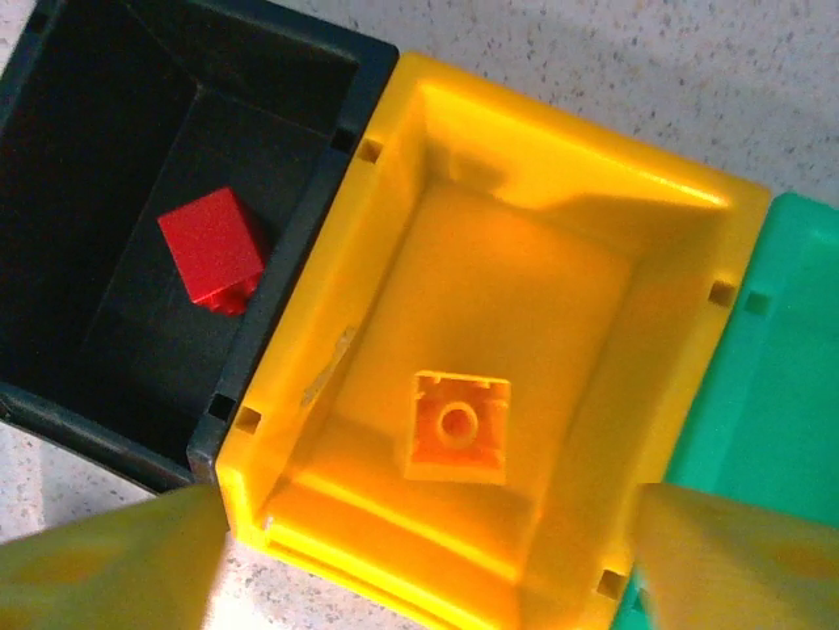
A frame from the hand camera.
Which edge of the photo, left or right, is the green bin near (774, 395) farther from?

left

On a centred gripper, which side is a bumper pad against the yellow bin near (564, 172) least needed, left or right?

left

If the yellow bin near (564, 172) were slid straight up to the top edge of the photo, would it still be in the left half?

no

